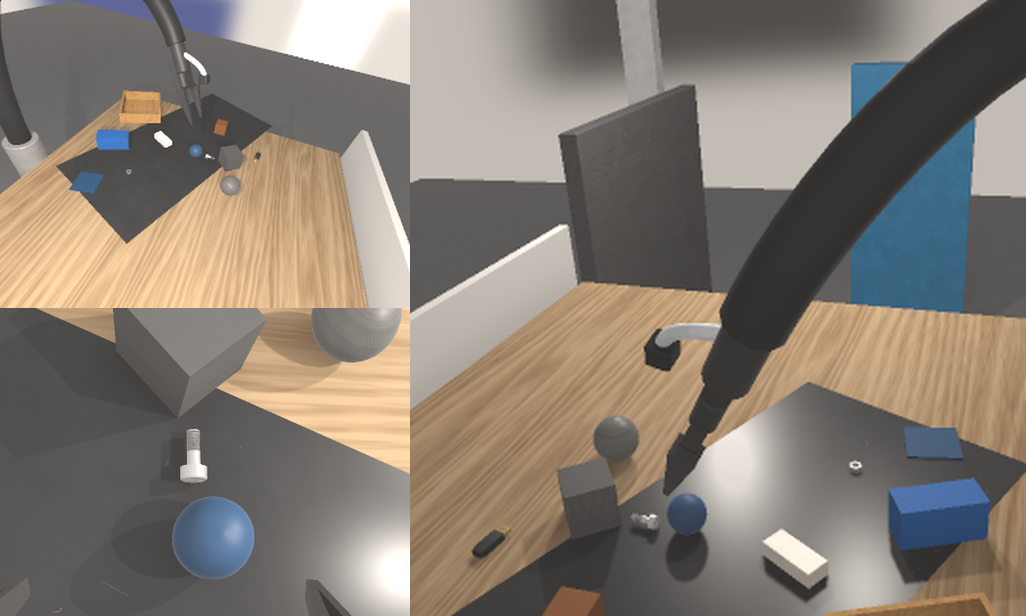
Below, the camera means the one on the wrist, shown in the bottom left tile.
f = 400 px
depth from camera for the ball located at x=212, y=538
7.4 in

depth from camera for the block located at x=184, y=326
7.8 in

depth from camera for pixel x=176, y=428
9.6 in

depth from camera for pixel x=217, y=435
9.7 in

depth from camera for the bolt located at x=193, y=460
9.0 in

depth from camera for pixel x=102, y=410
9.4 in

